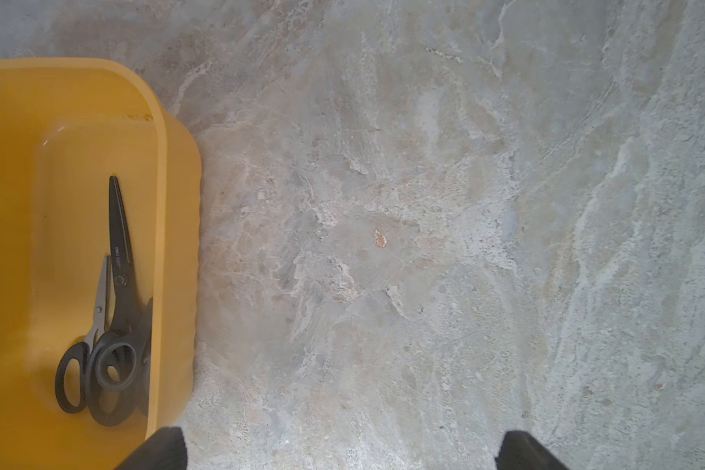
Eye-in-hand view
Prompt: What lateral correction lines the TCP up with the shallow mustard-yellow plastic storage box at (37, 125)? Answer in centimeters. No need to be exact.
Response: 24cm left

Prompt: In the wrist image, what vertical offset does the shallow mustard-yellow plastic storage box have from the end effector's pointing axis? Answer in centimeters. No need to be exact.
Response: 4cm up

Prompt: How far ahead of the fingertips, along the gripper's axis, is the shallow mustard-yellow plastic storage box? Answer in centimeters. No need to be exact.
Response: ~22cm

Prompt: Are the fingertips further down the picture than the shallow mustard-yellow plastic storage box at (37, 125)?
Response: yes

